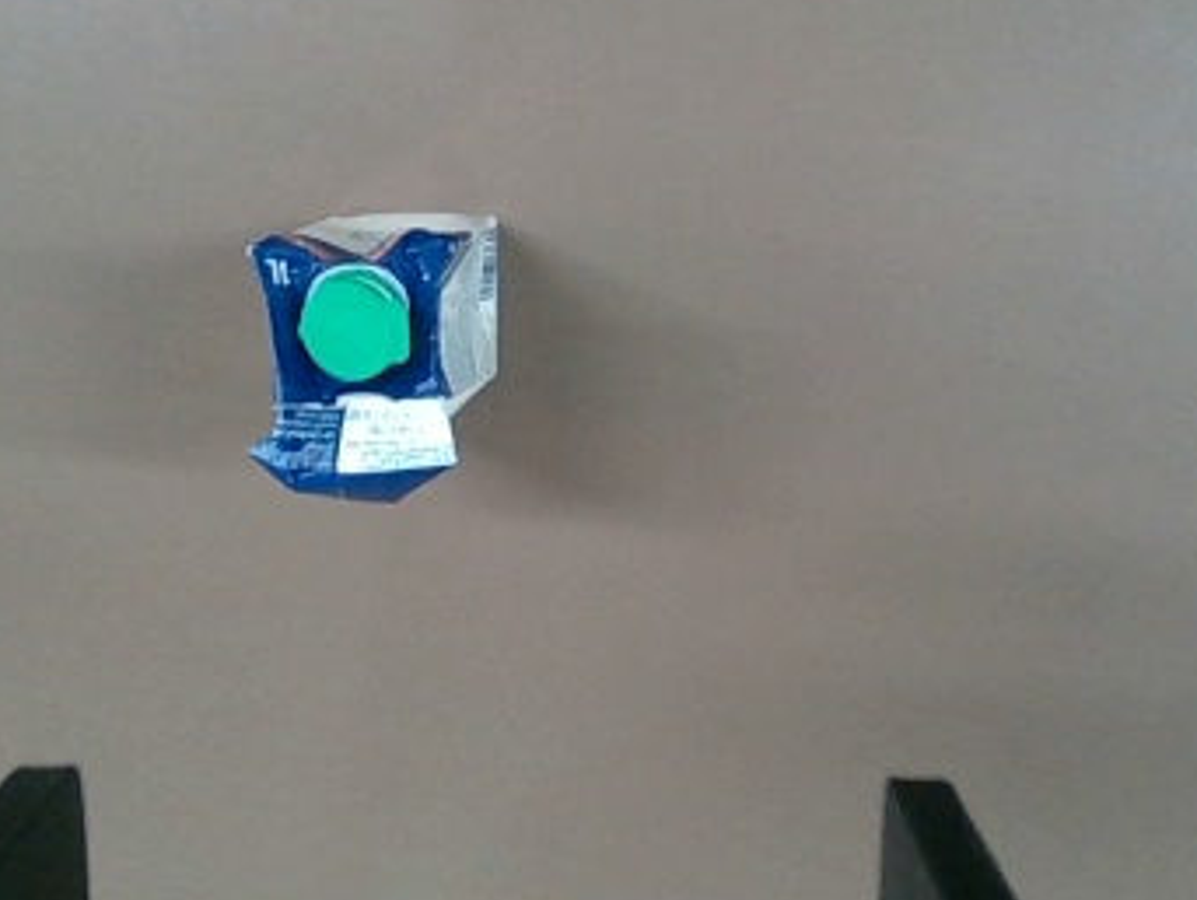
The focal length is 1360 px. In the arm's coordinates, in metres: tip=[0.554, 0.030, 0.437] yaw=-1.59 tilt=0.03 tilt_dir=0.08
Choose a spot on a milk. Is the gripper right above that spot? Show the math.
Milk: pixel (365, 355)
Going straight down, the gripper lands at: (555, 365)
Error right in the image ≈ -0.053 m
Error up in the image ≈ 0.028 m
Image right, in the arm's axes = (cos(yaw), sin(yaw)) = (cos(-1.59), sin(-1.59)) = (-0.019, -1.000)
Image up, in the arm's axes = (-sin(yaw), cos(yaw)) = (1.000, -0.019)
Move = error right · image right + error up · image up = -0.053 · (-0.019, -1.000) + 0.028 · (1.000, -0.019) = (0.029, 0.052) m
Target = tip + move = (0.554, 0.030) + (0.029, 0.052) = (0.583, 0.082) m
Distance to move = √(0.029² + 0.052²) = 0.060 m
Lined up (within 0.02 m)? 0.060 ≥ 0.02, so no
